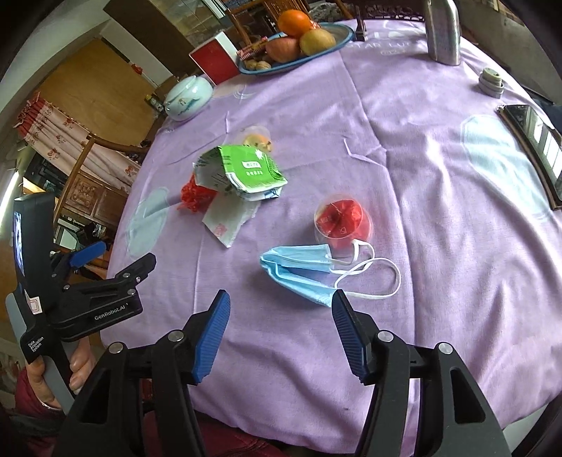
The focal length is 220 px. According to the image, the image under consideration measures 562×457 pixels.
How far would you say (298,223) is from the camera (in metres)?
0.224

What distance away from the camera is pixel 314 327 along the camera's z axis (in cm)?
18.0

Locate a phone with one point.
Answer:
(534,140)

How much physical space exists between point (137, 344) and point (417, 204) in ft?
1.402

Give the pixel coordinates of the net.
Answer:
[193,196]

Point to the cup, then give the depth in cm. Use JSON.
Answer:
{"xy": [342, 219], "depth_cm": 17.7}

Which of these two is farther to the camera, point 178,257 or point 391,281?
point 178,257

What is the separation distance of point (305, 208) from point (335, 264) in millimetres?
69

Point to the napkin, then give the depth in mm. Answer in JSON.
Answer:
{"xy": [228, 218], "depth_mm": 262}

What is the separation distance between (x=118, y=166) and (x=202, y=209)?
1827 millimetres

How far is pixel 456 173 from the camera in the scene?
162mm

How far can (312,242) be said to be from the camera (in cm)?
21.0

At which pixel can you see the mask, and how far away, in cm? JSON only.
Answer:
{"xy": [299, 266], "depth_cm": 18.0}

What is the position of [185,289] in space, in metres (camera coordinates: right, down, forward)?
(-0.126, 0.066, 0.260)

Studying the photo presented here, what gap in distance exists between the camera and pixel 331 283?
0.188m

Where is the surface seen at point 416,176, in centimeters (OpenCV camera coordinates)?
(13.6, -6.4, 18.2)

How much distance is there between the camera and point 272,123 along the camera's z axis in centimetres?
30.2

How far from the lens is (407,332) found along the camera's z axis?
5.66 inches

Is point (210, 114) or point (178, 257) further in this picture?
point (210, 114)

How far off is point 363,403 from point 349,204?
0.166 m

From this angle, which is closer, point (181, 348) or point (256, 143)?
point (181, 348)

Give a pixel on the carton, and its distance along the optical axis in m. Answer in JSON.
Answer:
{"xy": [245, 168], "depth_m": 0.205}

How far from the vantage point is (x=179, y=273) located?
0.274 metres
